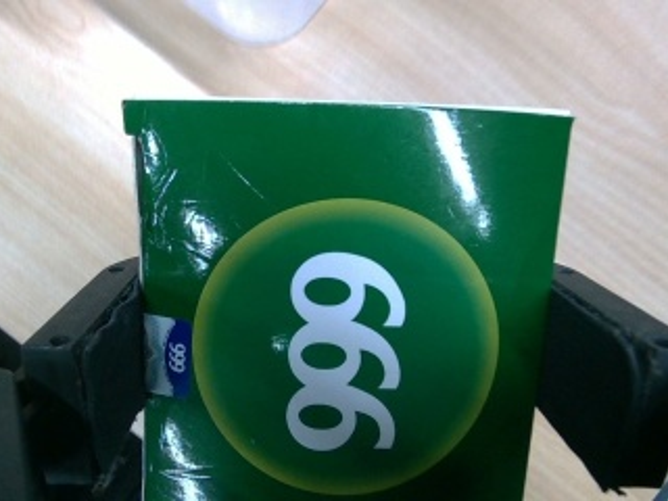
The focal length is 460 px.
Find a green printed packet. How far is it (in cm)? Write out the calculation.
Position in the image: (349, 222)
Edge pixels: (145, 300), (545, 300)
Span in pixels = 545 - 145 = 400 px
Real span ≈ 7.1 cm
Distance = focal length × real span / span in pixels = 460 × 7.1 / 400 = 8.2 cm
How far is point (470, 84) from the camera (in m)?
0.213
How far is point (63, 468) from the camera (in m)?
0.067
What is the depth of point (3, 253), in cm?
20.8
